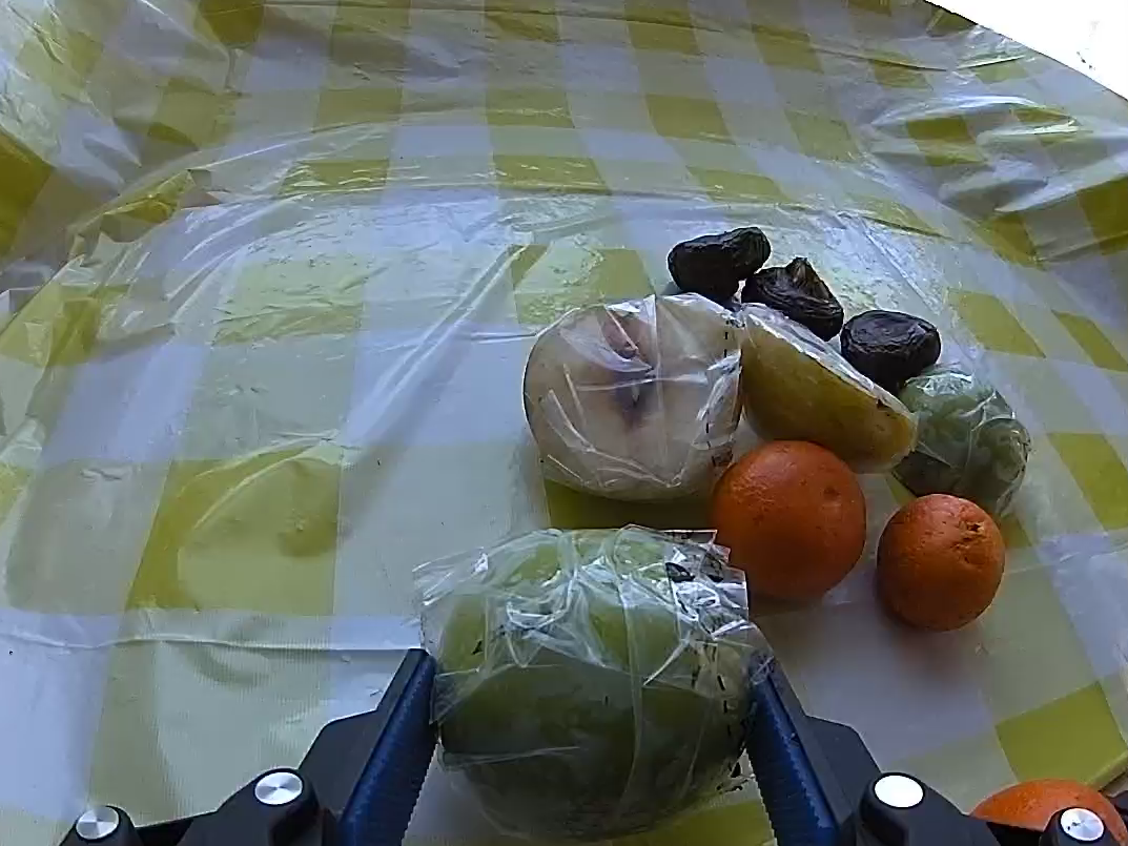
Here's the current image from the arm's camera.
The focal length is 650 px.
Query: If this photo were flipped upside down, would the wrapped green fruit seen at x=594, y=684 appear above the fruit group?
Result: Yes.
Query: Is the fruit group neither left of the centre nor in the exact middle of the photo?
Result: Yes.
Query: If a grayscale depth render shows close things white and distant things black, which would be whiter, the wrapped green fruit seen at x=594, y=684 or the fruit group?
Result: The wrapped green fruit.
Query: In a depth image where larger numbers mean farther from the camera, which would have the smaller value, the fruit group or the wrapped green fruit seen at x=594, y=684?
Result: The wrapped green fruit.
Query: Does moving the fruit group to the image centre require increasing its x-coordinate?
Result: No.
